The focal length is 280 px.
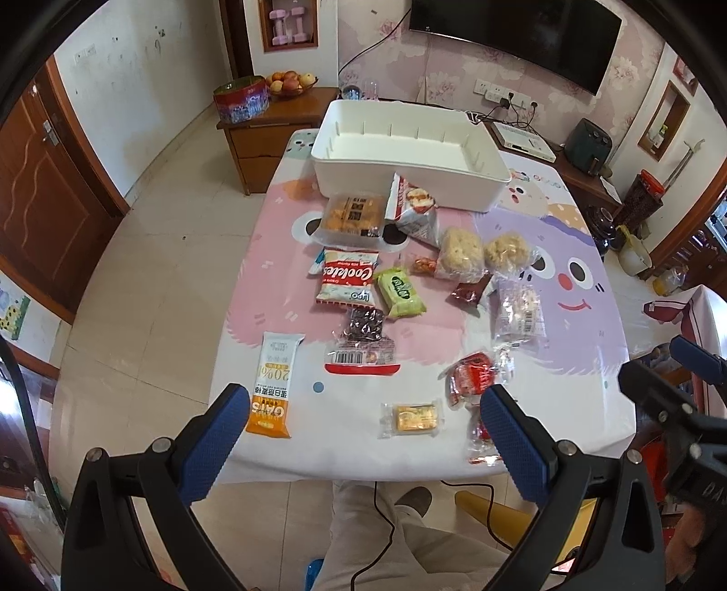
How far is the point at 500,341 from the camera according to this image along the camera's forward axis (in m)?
0.33

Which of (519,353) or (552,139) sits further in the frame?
(552,139)

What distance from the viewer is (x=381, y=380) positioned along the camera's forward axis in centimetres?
31.2

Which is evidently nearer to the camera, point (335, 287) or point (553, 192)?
point (335, 287)

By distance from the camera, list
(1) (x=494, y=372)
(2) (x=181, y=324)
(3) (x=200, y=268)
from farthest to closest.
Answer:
(3) (x=200, y=268)
(2) (x=181, y=324)
(1) (x=494, y=372)

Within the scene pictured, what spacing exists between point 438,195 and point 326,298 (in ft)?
0.80

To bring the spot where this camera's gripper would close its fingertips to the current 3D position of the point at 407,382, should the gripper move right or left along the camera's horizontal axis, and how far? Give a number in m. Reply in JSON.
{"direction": "right", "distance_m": 0.053}

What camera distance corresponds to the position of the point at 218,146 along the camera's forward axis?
64.31 inches

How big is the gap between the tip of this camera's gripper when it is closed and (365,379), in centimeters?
18.8

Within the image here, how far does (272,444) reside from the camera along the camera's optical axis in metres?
0.28

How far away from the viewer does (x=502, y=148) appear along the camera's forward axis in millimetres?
1061

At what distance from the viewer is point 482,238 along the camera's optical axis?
0.41 metres

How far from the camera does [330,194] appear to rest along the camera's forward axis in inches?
16.46

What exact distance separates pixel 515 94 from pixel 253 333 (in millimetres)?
1686

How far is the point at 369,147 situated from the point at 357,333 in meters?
0.40

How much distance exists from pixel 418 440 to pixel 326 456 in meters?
0.10

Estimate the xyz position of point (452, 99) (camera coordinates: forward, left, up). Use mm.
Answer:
(1161, -502, 1142)

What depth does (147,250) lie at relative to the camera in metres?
1.21

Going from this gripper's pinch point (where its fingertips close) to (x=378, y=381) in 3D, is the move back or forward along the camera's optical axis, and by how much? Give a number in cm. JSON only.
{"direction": "forward", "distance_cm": 18.2}

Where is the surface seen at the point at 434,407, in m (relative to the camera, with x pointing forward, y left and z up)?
(0.284, -0.079, -0.107)

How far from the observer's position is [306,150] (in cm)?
50.2

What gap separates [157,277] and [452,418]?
1.43 m

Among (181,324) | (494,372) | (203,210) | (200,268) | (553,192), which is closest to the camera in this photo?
(494,372)

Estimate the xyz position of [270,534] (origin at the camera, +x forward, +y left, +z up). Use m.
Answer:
(0.701, 0.319, -0.794)

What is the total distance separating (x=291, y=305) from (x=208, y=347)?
842 millimetres

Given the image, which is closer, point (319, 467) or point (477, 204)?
point (319, 467)

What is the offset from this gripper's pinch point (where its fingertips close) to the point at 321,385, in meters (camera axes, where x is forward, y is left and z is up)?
(0.178, 0.045, -0.054)
